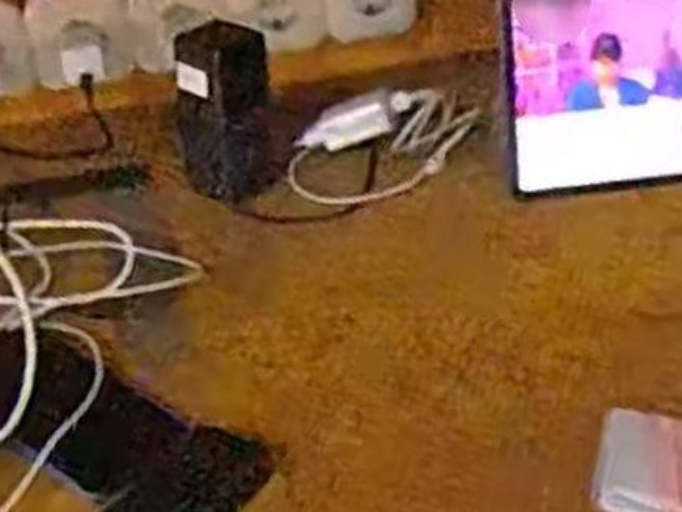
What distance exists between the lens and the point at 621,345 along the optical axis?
0.73 m

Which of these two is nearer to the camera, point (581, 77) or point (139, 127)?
point (581, 77)

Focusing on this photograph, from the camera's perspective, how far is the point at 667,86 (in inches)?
34.68

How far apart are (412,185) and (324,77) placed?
0.15 m

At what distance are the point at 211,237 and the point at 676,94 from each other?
14.36 inches

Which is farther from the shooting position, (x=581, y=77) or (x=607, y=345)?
(x=581, y=77)

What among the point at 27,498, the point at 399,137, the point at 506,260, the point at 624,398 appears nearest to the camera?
the point at 27,498

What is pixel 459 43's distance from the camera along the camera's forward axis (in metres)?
1.04

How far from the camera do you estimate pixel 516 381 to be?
2.339ft

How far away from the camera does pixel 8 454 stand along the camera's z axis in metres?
0.63

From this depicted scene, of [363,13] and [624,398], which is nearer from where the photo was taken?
[624,398]

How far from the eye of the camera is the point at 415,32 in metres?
1.03

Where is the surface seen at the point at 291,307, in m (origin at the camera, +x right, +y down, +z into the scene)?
(-0.033, 0.034, 0.781)

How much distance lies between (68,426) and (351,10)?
19.05 inches

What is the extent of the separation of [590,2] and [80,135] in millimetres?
413

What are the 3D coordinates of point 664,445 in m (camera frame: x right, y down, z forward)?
(0.182, 0.107, 0.654)

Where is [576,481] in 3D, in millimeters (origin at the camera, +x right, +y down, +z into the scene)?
(129, 124, 637)

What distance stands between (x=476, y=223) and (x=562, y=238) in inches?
2.57

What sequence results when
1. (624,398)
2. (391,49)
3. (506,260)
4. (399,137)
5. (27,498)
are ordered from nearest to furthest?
(27,498) → (624,398) → (506,260) → (399,137) → (391,49)

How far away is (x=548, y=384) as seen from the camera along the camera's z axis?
71.0 centimetres

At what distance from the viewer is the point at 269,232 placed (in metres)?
0.87

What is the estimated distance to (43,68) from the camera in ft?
3.04

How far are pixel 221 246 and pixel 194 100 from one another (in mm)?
114
